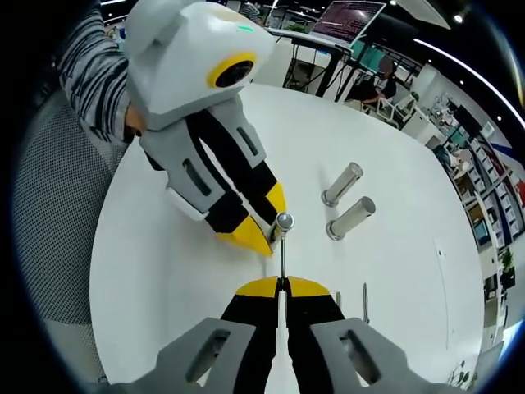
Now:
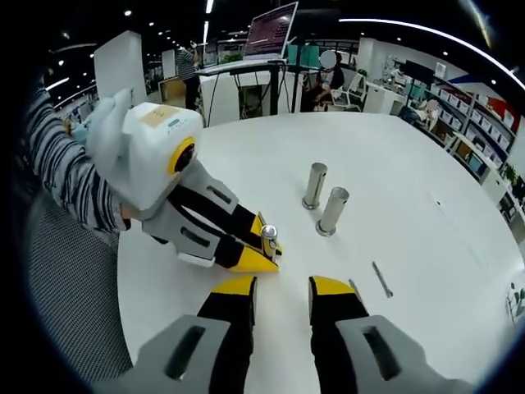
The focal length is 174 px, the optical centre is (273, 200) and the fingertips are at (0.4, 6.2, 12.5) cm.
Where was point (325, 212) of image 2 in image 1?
[343, 216]
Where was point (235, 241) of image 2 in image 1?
[240, 204]
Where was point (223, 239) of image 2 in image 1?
[228, 195]
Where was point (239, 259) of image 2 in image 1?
[235, 228]
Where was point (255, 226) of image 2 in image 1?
[273, 193]
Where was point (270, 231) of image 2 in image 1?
[286, 220]
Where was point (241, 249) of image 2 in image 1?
[243, 217]
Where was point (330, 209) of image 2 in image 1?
[349, 215]
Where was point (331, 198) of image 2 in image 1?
[357, 206]
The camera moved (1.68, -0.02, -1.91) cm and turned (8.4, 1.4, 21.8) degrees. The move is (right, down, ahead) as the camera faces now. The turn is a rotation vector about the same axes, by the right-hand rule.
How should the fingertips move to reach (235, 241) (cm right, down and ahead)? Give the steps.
Same point in image 1: (240, 204)
Lens distortion: small
With the camera's turn undone = (240, 204) rotated by (-8.4, -1.4, -21.8) degrees = (244, 242)
Disparity in x = 244 - 235 = 9 px, too small to triangulate
Depth by eye ≈ 14.5 cm
Right of the camera ≈ -3.3 cm
Down from the camera ≈ 3.5 cm
From the fingertips = (right, down, depth) - fingertips = (-3.3, 3.5, 14.5) - (0.4, 6.2, 12.5) = (-3.7, -2.7, 2.0) cm
Between the fingers? no
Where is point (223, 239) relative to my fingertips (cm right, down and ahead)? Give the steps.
Same point in image 1: (228, 195)
Lens distortion: too large to triangulate
Depth by eye ≈ 14.0 cm
Right of the camera ≈ -4.2 cm
Down from the camera ≈ 3.2 cm
From the fingertips = (right, down, depth) - fingertips = (-4.2, 3.2, 14.0) - (0.4, 6.2, 12.5) = (-4.6, -3.0, 1.5) cm
Between the fingers? no
